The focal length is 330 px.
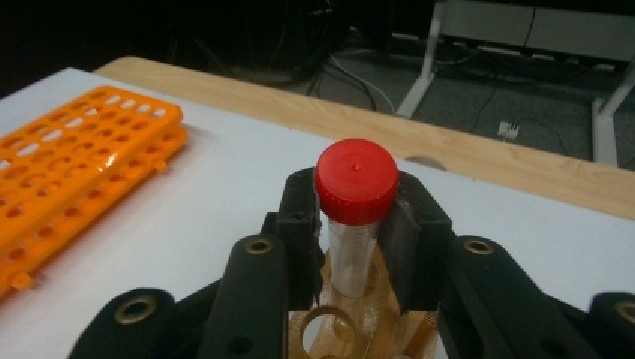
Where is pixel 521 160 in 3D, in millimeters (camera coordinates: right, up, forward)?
(222, 20, 350)

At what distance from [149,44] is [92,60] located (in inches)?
11.24

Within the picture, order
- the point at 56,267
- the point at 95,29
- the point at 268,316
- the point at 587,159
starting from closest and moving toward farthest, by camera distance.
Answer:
the point at 268,316, the point at 56,267, the point at 95,29, the point at 587,159

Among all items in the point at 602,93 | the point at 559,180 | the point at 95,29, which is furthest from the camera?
the point at 602,93

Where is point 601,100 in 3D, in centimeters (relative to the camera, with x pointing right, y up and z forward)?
(123.6, 34.0, 140.5)

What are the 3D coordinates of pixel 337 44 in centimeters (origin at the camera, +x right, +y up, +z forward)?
(12.4, 80.5, 193.6)

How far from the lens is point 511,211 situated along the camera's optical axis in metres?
0.28

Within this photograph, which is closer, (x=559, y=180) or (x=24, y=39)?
(x=559, y=180)

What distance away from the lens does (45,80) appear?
47.8cm

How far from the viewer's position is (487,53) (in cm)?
180.6

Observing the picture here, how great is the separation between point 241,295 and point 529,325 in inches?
1.80

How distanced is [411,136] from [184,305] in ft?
1.18

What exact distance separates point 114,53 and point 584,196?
1.46 meters

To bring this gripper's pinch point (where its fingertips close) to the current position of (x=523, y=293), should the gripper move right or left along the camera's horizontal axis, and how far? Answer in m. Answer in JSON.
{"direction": "right", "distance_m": 0.027}

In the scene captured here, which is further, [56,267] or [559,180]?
[559,180]

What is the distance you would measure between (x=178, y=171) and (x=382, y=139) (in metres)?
0.23

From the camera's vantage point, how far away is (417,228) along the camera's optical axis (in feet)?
0.23

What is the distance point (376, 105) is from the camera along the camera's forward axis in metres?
1.51

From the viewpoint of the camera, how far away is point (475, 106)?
4.795 feet

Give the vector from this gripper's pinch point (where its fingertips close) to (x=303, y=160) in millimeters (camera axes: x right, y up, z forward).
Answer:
(-23, 25, 220)

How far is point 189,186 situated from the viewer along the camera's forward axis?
314 mm

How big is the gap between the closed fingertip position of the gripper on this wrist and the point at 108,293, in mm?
221

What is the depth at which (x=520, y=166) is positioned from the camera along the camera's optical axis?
343mm

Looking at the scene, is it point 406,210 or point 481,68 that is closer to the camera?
point 406,210

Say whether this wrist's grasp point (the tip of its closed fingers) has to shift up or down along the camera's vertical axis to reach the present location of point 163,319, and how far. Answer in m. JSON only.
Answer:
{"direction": "down", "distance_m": 0.017}

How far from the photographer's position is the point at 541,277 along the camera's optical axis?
235 mm

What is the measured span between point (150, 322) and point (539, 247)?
285 mm
